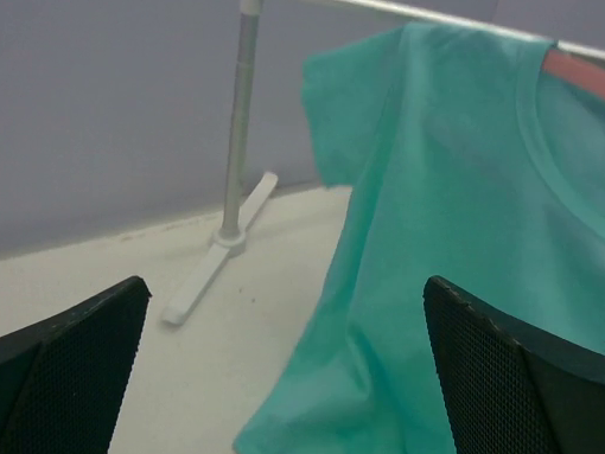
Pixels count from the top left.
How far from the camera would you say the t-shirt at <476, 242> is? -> approx. 0.410 m
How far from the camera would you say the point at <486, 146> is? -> approx. 0.388 m
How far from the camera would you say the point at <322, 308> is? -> approx. 0.568 m
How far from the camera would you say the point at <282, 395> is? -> approx. 0.572 m
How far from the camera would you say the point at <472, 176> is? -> approx. 0.402 m
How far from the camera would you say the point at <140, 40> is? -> approx. 0.632 m
